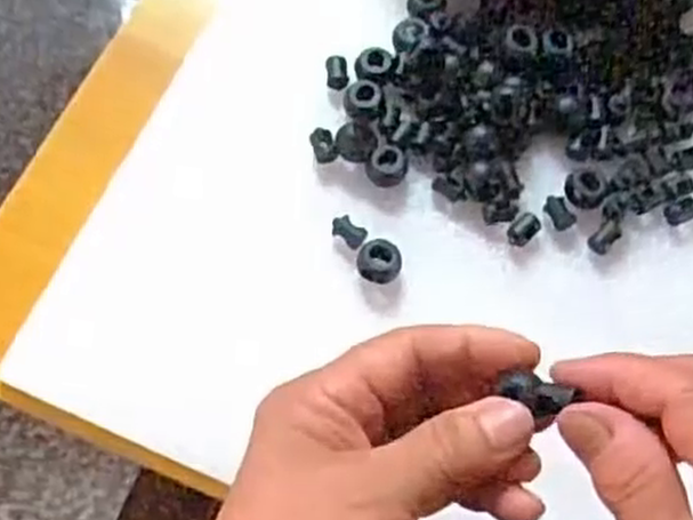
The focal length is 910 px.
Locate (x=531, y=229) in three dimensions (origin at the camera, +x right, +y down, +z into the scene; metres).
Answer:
(0.078, -0.013, 0.381)

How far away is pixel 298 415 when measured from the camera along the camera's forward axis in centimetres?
27.0

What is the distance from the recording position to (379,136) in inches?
15.50

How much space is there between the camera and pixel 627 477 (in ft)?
0.84

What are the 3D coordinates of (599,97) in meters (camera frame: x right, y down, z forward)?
(0.112, -0.071, 0.399)

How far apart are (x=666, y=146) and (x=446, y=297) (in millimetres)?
120

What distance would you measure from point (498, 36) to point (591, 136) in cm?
6.0

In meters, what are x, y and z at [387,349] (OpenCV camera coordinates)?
(0.013, 0.028, 0.282)

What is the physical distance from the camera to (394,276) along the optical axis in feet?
1.22

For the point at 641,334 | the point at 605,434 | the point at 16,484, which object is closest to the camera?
the point at 605,434

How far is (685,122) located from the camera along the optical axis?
401 mm

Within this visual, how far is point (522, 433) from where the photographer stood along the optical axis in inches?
10.65

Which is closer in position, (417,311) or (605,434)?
(605,434)

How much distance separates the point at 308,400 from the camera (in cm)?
27.3

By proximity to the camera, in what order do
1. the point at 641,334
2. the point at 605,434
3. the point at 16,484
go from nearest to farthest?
1. the point at 605,434
2. the point at 641,334
3. the point at 16,484

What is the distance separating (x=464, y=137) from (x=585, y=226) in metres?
0.06

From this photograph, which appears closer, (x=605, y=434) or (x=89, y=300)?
(x=605, y=434)

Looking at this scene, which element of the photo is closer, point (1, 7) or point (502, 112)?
point (502, 112)

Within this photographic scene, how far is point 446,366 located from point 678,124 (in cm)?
19.0

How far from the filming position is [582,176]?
1.273 feet

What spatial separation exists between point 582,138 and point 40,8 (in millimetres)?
852

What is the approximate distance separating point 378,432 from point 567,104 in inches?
7.43

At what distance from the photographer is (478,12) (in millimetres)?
409
